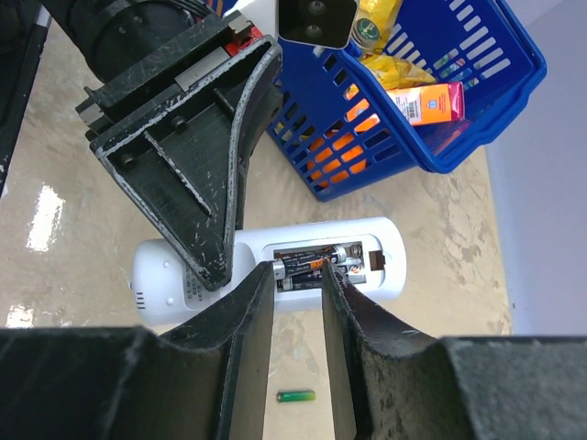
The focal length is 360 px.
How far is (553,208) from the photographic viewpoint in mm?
591

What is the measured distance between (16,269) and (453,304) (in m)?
0.544

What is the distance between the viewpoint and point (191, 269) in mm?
170

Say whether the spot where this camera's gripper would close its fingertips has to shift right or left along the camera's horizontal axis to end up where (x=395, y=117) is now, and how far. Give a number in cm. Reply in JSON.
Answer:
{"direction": "right", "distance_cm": 7.9}

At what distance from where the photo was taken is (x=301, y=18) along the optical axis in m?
0.199

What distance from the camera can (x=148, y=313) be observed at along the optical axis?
17.7 cm

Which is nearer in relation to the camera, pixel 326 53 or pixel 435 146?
pixel 326 53

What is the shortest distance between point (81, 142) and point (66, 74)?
81 millimetres

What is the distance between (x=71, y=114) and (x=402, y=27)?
443 millimetres

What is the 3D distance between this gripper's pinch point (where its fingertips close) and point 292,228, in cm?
4.2

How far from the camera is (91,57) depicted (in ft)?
0.606

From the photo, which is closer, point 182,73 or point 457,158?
point 182,73

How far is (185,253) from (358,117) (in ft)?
0.748

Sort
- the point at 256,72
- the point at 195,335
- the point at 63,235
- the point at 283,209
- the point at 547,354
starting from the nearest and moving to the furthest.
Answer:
the point at 547,354, the point at 195,335, the point at 256,72, the point at 63,235, the point at 283,209

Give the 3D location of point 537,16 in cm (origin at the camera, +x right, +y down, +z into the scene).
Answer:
(44.4, -39.2, 66.9)

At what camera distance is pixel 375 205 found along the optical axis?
1.736 ft

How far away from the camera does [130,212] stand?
38.0 centimetres

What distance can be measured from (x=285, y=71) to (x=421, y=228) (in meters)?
0.319

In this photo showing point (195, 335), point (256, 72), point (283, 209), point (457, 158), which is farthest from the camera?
point (283, 209)

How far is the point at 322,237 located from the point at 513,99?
342 millimetres

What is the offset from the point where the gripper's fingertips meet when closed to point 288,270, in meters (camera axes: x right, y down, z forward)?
(-0.005, 0.005, 0.030)

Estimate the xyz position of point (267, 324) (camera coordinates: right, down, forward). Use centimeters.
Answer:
(-1.1, 3.3, 12.0)

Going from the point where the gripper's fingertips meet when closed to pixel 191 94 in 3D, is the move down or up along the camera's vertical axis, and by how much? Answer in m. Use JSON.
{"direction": "up", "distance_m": 0.078}

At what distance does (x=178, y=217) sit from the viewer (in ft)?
0.566

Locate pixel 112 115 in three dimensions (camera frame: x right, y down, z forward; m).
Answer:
(-0.086, -0.050, 0.163)

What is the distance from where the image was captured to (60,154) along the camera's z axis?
365 millimetres

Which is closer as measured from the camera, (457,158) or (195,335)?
(195,335)
